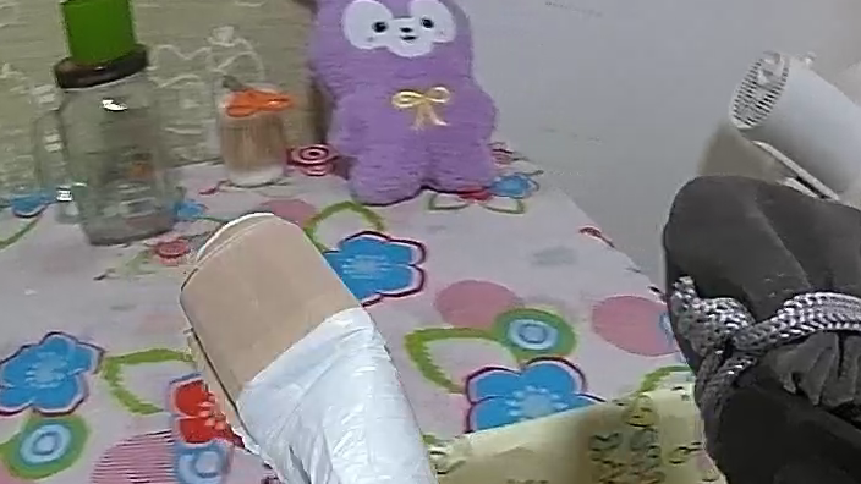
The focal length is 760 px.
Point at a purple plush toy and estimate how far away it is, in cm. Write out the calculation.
Location: (412, 125)
Edges: (332, 95), (471, 62)
Size in the image = sqrt((471 - 332)^2 + (95 - 62)^2) = 143 px
True size ≈ 11.6 cm
Distance = focal length * true size / size in the image = 760 * 11.6 / 143 = 61.7 cm
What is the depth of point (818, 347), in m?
0.105
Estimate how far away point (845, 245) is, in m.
0.120
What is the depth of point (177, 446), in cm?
37.4
